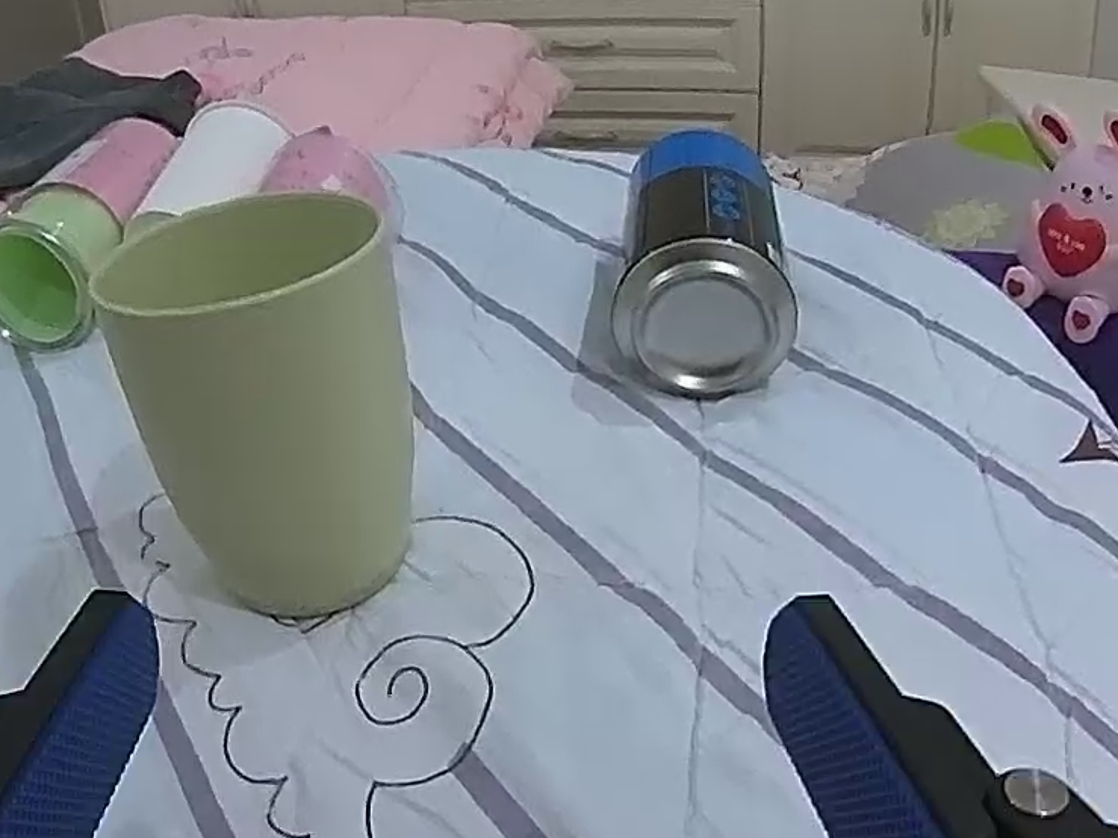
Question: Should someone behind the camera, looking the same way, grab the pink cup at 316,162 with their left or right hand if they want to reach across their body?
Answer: right

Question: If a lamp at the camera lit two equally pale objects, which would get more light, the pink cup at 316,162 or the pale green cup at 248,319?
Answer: the pale green cup

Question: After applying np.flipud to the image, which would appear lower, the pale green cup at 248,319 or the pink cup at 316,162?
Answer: the pink cup

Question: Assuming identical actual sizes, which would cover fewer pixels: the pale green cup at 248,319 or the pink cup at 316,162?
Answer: the pink cup

